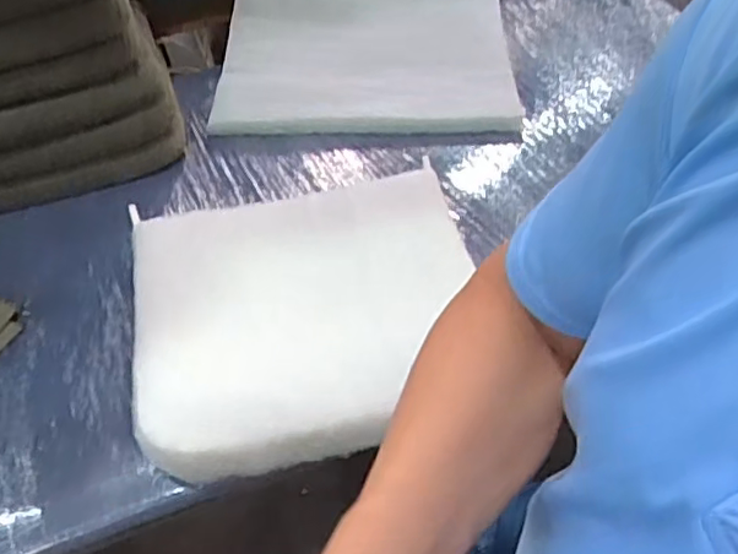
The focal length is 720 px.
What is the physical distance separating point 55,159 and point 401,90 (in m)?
0.602

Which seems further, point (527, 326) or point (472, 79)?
point (472, 79)

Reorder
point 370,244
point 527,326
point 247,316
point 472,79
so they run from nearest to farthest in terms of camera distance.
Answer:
1. point 527,326
2. point 247,316
3. point 370,244
4. point 472,79

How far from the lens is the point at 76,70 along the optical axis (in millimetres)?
1070

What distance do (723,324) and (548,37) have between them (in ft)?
4.222

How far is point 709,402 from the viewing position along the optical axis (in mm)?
255

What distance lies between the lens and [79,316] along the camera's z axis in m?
1.036

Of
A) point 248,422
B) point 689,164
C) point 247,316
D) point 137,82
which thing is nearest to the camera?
point 689,164

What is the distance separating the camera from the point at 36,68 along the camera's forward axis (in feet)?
3.378

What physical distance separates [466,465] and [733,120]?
217 millimetres

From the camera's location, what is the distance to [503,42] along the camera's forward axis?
1414mm

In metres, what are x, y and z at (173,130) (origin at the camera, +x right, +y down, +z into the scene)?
(-0.339, -0.254, 1.243)

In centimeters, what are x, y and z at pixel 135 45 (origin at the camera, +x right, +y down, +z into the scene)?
(-37.9, -37.5, 116.4)

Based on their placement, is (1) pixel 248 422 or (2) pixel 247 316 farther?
(2) pixel 247 316

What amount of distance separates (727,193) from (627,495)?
129mm

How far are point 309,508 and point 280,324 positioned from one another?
744 mm

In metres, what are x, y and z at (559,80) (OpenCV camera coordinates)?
(0.354, -0.365, 1.330)

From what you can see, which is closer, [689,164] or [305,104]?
[689,164]

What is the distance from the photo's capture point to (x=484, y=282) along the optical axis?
444mm

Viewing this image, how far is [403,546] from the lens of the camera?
34.9cm

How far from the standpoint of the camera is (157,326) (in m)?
0.920

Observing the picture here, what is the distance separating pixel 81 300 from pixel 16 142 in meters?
0.278

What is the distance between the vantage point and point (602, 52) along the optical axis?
136.7 cm
